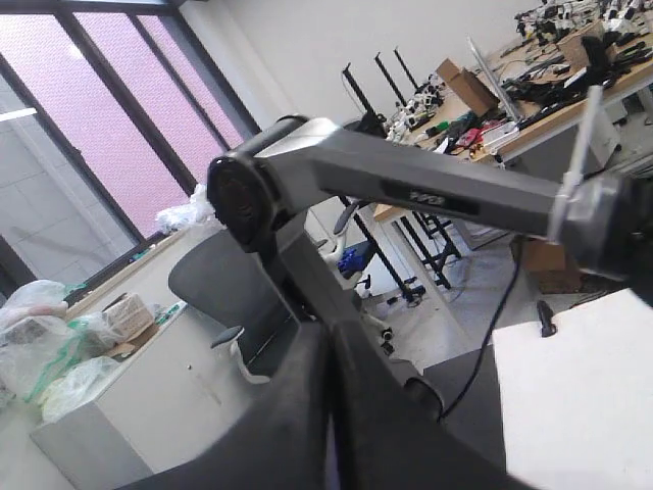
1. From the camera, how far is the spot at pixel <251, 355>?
Around 92.4in.
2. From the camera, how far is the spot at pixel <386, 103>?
Around 192.6in.
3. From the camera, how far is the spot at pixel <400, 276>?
Around 115.7in.
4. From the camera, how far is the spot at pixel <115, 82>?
Around 142.4in.
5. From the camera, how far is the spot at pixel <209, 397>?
Around 86.1in.
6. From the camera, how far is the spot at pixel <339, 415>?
Around 3.7in.
